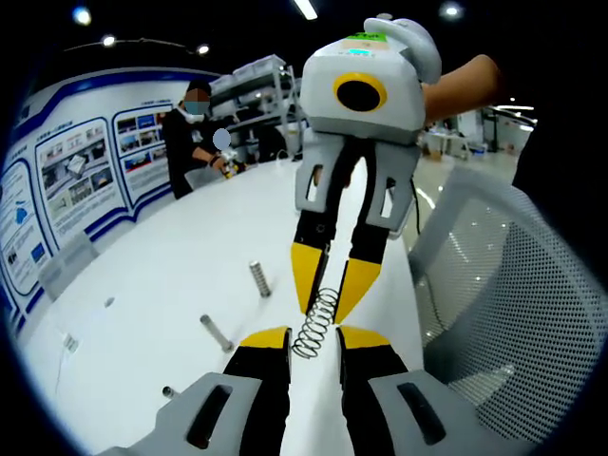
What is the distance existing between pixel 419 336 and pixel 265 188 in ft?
2.542

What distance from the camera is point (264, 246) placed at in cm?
39.6

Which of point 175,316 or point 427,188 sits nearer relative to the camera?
point 175,316

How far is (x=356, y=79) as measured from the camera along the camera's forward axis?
72 mm

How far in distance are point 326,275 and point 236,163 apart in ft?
4.440

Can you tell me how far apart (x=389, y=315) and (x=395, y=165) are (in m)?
0.172

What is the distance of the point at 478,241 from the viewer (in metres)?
0.174

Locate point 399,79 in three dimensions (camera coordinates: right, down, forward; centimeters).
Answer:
(4.3, -7.4, 6.9)

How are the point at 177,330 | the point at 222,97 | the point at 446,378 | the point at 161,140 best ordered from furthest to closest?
the point at 222,97 → the point at 161,140 → the point at 177,330 → the point at 446,378

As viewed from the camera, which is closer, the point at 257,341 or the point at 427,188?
the point at 257,341

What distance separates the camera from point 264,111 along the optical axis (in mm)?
1926

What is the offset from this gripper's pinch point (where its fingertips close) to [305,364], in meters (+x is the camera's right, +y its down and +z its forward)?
(-0.008, 0.076, 0.058)

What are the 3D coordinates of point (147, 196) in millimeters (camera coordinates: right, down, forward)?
(-1828, -411, 1703)

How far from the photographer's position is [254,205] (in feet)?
2.098

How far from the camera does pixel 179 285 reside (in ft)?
1.037

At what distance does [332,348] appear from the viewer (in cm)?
18.7

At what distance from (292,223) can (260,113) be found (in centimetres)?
213.5

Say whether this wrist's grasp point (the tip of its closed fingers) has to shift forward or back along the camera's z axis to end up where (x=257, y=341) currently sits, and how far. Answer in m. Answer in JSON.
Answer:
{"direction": "back", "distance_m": 0.037}

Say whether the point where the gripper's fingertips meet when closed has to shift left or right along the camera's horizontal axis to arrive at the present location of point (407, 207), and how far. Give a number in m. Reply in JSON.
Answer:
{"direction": "right", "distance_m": 0.057}

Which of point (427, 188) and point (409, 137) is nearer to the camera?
point (409, 137)

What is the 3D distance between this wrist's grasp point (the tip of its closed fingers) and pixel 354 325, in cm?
11.4

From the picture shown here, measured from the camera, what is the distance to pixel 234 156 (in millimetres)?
1372

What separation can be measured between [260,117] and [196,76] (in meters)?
1.662

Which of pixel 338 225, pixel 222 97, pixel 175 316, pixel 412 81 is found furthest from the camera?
pixel 222 97

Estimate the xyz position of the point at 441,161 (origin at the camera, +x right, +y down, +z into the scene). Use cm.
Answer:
(314.5, -169.2, 386.9)

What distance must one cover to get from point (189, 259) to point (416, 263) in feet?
1.483

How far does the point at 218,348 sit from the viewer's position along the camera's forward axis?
19.8 cm
